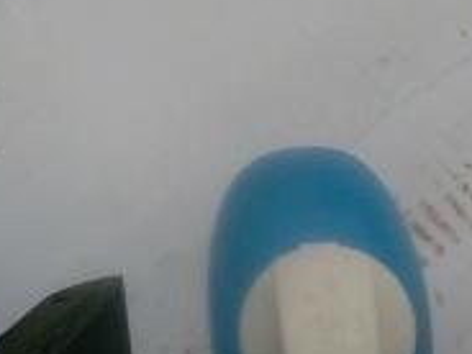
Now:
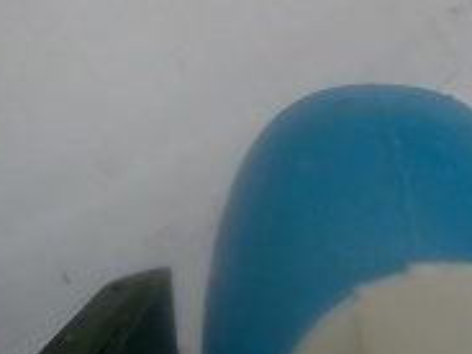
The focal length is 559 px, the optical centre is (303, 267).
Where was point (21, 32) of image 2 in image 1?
[40, 108]
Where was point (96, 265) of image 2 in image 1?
hidden
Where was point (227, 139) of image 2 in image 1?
[211, 178]
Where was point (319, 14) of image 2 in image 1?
[275, 73]
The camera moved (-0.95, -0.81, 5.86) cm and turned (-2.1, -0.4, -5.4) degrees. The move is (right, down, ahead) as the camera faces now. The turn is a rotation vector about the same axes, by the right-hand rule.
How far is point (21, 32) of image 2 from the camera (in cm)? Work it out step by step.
Same point in image 1: (40, 108)
Lens distortion: small
Corrected for the turn = (40, 108) rotated by (2.1, 0.4, 5.4) degrees = (59, 62)
Shift in x = 59 - 21 = 38 px
Pixels from centre = 59 - 303 = -244 px
Depth = (focal length × move right - pixels from centre × move ahead) / shift = (559 × (-0.95) - (-244) × 5.86) / 38 = (-531.05 - (-1429.84)) / 38 = 898.79 / 38 = 23.7 cm
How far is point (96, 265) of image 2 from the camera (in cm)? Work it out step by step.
Same point in image 1: hidden, so can't triangulate
Estimated depth ≈ 23.3 cm
